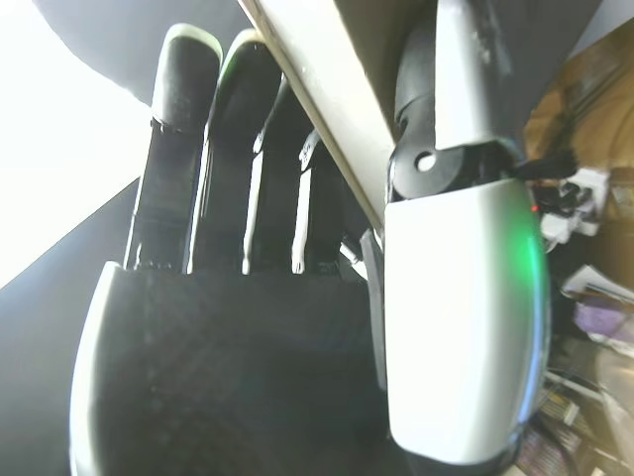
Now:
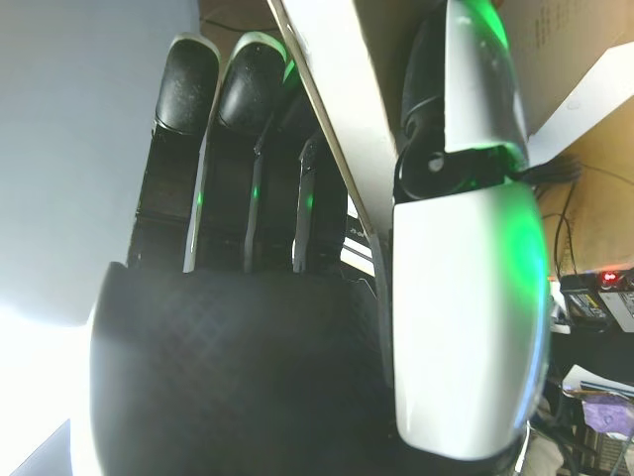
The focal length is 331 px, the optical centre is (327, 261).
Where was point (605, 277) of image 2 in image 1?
out of view
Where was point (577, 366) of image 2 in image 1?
[589, 268]
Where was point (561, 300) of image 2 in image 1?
[599, 196]
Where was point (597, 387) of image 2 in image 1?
[602, 290]
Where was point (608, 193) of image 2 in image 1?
out of view
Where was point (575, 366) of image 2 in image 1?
[586, 268]
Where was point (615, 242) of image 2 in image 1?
out of view
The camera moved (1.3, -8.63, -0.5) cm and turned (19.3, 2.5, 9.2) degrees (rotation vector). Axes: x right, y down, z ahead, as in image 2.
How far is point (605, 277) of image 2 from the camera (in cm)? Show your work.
Match in image 1: out of view, so can't triangulate
Depth by eye ≈ 70.8 cm
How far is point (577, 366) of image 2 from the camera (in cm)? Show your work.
Match in image 1: (589, 268)
Lens distortion: too large to triangulate
Depth by eye ≈ 90.1 cm
